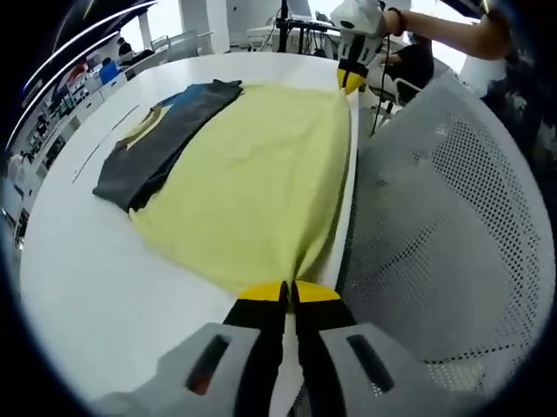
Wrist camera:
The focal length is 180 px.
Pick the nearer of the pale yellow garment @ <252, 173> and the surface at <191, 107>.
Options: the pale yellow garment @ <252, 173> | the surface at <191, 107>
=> the pale yellow garment @ <252, 173>
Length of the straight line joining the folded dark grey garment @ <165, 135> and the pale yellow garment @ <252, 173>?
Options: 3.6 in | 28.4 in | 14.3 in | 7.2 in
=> 7.2 in
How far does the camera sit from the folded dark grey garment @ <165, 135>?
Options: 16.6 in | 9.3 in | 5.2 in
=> 9.3 in
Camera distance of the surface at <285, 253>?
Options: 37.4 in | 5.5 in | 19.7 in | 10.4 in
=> 5.5 in
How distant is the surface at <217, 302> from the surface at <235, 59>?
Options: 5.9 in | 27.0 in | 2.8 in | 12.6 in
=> 27.0 in
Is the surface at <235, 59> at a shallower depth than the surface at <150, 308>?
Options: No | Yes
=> No
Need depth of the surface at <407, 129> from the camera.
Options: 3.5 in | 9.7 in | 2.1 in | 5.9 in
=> 5.9 in
